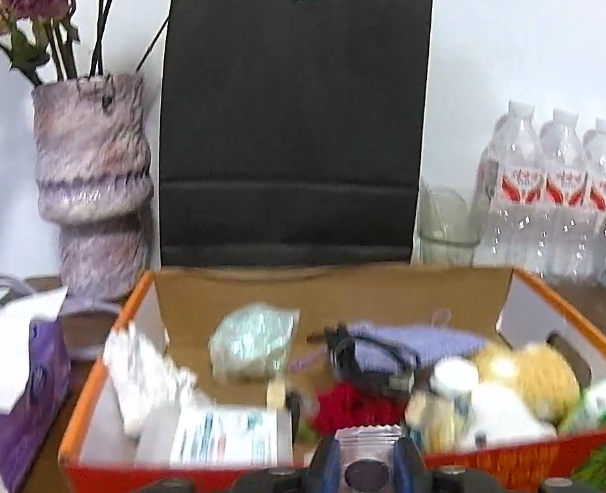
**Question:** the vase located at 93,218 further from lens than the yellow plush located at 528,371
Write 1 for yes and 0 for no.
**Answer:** 1

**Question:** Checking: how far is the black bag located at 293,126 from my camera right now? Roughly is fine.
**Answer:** approx. 46 cm

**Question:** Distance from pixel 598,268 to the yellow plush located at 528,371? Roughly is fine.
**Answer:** approx. 40 cm

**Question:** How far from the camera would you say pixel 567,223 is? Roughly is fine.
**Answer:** approx. 55 cm

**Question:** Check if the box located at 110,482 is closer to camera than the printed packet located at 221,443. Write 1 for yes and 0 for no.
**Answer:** 1

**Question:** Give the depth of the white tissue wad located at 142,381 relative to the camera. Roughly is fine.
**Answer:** approx. 27 cm

